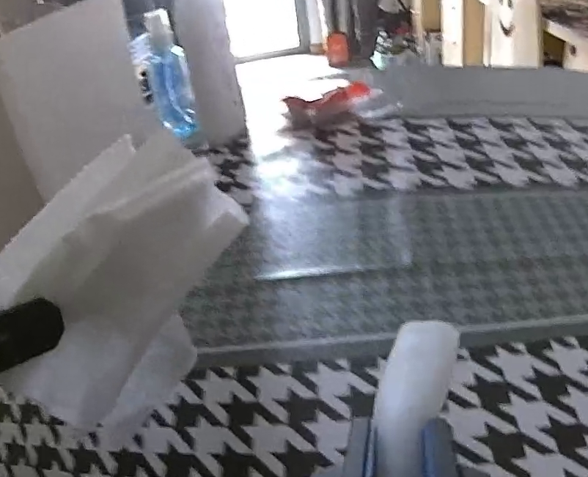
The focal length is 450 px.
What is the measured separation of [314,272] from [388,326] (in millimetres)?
52

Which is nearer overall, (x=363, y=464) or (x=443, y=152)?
(x=363, y=464)

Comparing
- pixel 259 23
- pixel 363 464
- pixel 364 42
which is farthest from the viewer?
pixel 259 23

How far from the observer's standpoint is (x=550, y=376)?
0.145 m

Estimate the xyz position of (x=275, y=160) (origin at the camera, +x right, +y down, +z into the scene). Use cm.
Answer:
(-1.5, -5.8, 33.4)

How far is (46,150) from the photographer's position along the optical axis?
27.1 centimetres

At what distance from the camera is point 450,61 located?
1.814 metres

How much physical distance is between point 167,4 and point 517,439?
12.650 feet

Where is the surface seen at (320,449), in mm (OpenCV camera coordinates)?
(7, 74, 146)

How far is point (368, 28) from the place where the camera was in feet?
9.733

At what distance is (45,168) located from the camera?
0.271 meters

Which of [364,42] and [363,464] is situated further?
[364,42]

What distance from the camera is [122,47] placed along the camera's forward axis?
1.190 feet

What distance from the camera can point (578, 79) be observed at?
42.3 centimetres

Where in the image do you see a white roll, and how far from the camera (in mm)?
(408, 404), 112 mm

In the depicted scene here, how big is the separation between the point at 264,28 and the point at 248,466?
155.83 inches

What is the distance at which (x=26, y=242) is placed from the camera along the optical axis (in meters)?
0.145

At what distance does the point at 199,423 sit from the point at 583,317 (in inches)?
6.67
